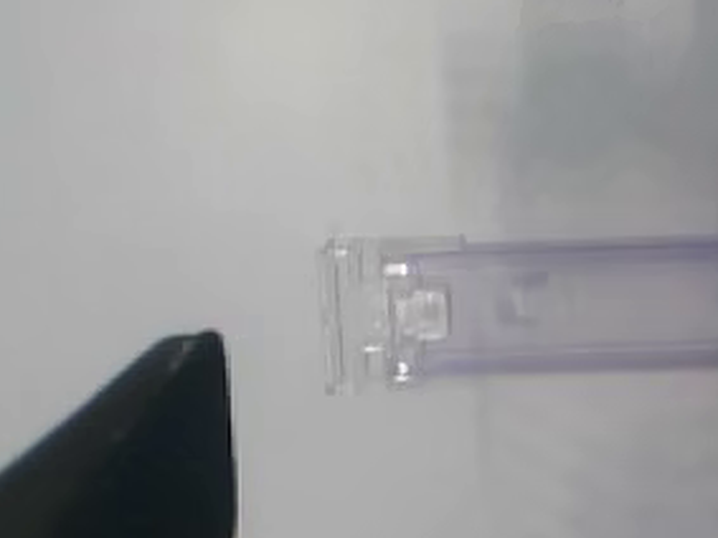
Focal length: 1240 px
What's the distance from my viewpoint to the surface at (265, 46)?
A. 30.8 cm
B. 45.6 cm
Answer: A. 30.8 cm
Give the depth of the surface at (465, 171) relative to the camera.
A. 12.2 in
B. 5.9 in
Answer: A. 12.2 in
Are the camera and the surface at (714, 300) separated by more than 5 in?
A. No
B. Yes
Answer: B. Yes
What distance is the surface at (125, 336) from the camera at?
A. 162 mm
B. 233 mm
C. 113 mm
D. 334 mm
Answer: D. 334 mm
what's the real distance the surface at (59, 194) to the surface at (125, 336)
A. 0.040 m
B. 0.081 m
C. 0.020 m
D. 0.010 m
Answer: A. 0.040 m
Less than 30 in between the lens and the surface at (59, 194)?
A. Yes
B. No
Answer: A. Yes
